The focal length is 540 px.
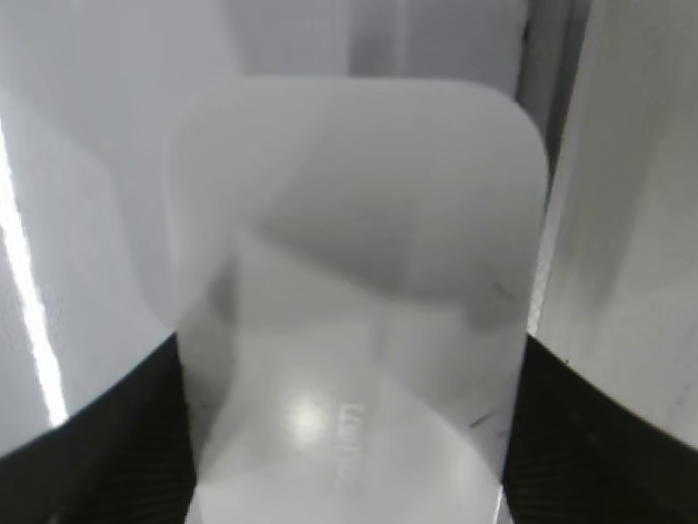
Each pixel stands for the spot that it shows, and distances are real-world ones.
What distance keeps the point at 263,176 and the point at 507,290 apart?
0.147 feet

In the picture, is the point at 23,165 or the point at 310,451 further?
the point at 23,165

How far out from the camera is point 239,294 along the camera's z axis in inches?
3.67

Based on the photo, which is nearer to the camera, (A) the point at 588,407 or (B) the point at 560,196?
(A) the point at 588,407

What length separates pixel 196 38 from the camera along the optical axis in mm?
132

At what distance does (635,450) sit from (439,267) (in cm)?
3.7

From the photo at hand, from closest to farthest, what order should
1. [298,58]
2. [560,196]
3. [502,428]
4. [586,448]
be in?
[586,448], [502,428], [298,58], [560,196]

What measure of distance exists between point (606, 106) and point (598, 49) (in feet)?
0.051

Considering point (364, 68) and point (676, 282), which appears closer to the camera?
point (364, 68)

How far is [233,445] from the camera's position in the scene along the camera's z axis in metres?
0.105

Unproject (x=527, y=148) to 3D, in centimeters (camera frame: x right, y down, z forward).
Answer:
(2.8, -1.8, 8.5)

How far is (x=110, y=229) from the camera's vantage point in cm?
15.7

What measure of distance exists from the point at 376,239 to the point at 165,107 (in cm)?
8.1

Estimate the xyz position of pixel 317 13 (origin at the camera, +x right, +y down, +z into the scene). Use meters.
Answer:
(-0.008, -0.059, 0.129)

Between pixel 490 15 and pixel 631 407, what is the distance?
144 mm

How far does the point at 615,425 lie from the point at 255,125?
6.9 centimetres

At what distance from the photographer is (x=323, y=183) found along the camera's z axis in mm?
86

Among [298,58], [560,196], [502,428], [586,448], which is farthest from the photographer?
[560,196]

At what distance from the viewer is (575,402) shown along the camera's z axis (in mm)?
85

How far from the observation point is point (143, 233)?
0.157 m

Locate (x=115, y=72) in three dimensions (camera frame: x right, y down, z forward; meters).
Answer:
(-0.058, -0.047, 0.136)

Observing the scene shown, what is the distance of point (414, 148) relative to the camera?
85 mm

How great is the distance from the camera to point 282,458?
4.13 inches
